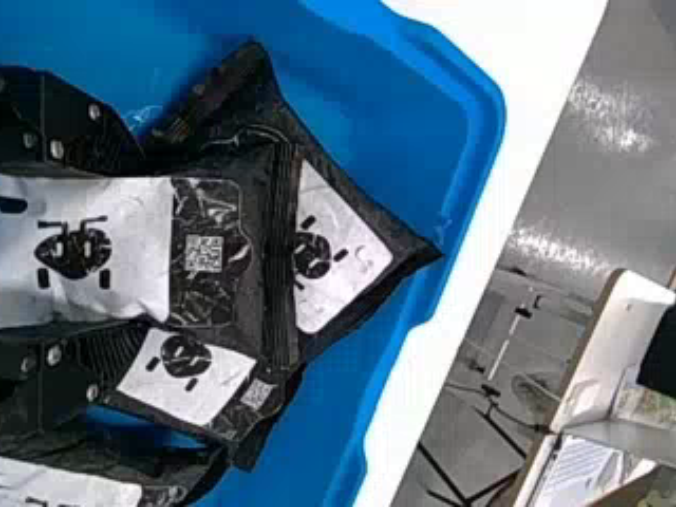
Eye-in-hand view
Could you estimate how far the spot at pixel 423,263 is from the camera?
8.5 inches.
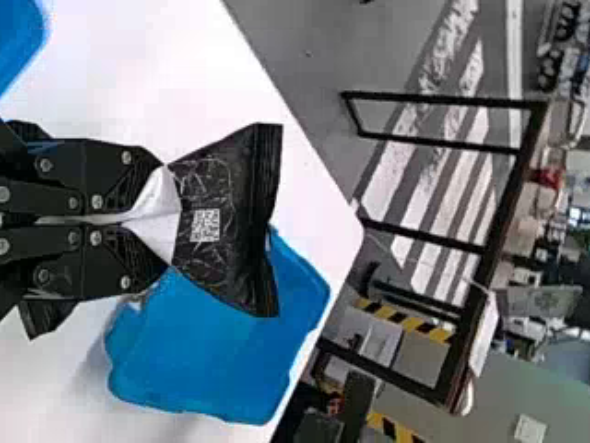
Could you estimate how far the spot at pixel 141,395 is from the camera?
16.7 inches.
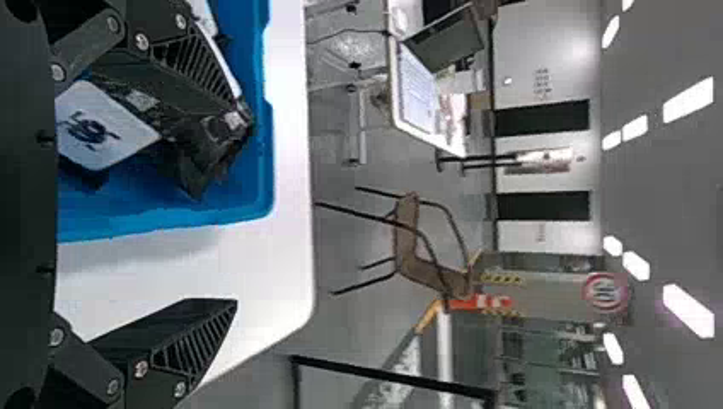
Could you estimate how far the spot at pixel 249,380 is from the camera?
60.7 inches.
